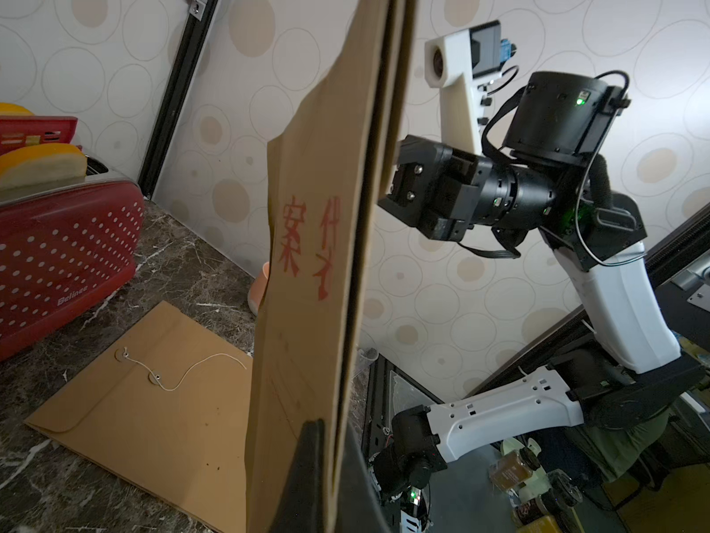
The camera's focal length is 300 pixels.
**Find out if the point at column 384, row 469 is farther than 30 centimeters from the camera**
yes

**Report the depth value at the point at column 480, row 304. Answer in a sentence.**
The image puts the point at column 480, row 304 at a depth of 74.6 centimeters.

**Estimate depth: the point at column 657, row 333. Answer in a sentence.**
The distance between the camera and the point at column 657, row 333 comes out to 37.6 centimeters.

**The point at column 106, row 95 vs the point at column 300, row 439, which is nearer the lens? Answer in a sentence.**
The point at column 106, row 95 and the point at column 300, row 439 differ in depth, and the closer of them is the point at column 300, row 439.

